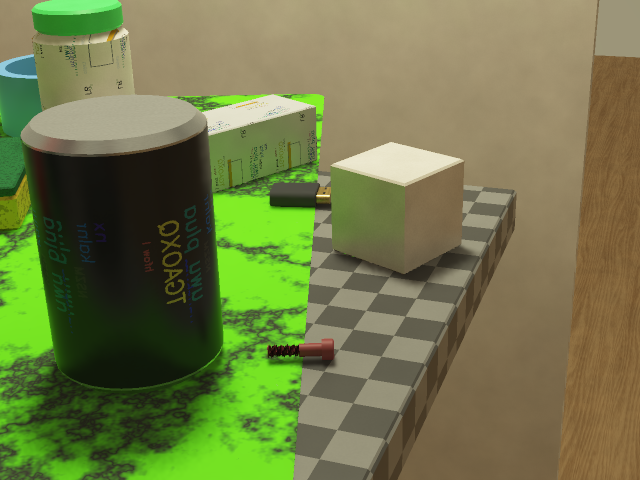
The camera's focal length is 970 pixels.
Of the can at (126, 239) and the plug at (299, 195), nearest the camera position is the can.
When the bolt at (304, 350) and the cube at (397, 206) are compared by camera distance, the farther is the cube.
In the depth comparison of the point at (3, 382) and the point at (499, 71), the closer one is the point at (3, 382).
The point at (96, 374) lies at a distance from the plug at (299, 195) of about 22.3 cm.
